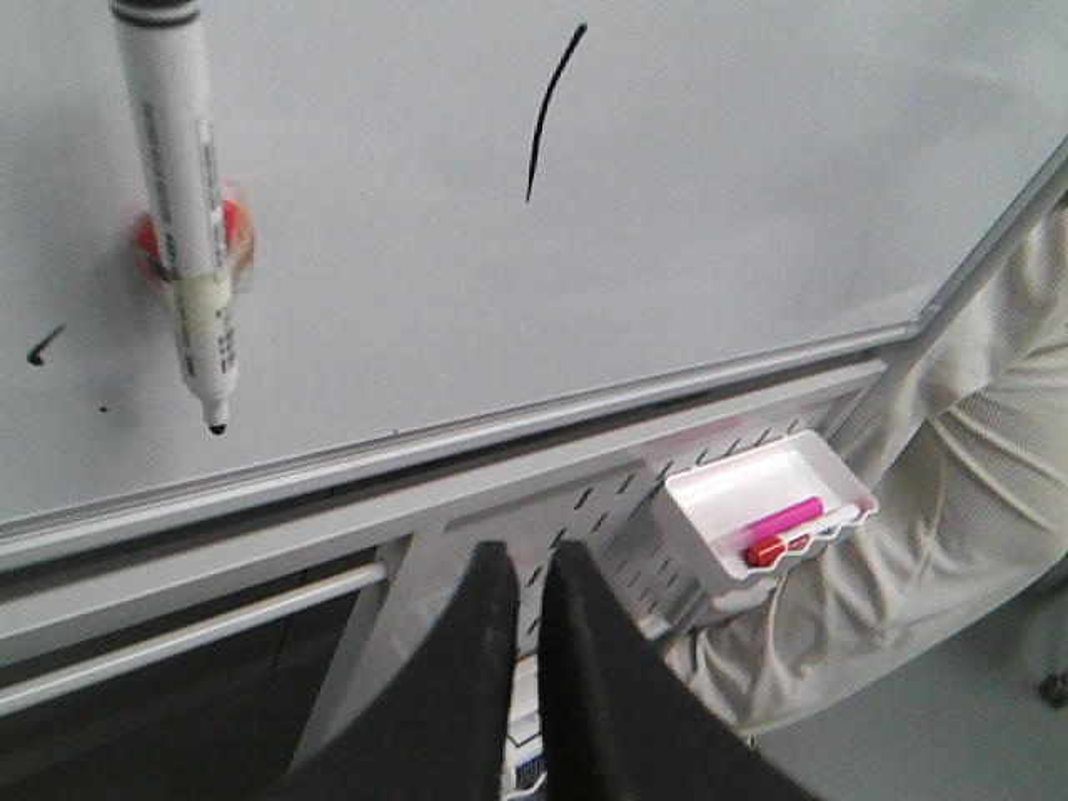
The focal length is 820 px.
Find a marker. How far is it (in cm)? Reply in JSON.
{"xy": [161, 37], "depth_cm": 15.4}
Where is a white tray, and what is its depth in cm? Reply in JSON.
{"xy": [706, 504], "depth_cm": 60.4}
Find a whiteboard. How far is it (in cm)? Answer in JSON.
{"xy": [770, 176], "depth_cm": 36.2}
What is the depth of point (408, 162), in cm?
23.8
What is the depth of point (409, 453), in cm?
34.3
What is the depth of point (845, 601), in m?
0.905
